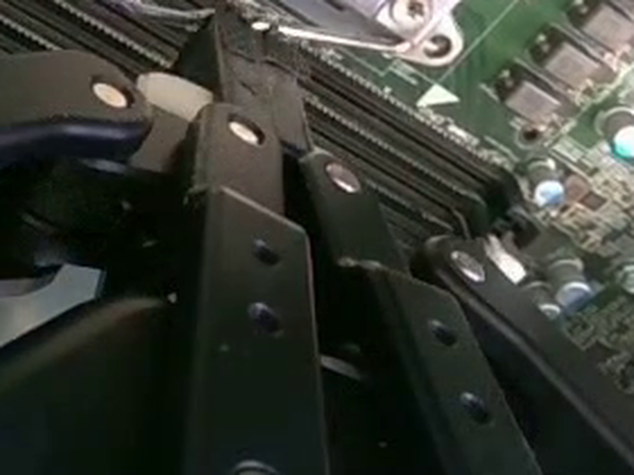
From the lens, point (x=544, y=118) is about 20cm away.
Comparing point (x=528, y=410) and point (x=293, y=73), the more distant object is point (x=293, y=73).
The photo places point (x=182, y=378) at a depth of 7cm.
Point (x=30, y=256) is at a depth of 11cm.
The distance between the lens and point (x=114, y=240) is 11cm.
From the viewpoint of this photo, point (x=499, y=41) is 19cm away.
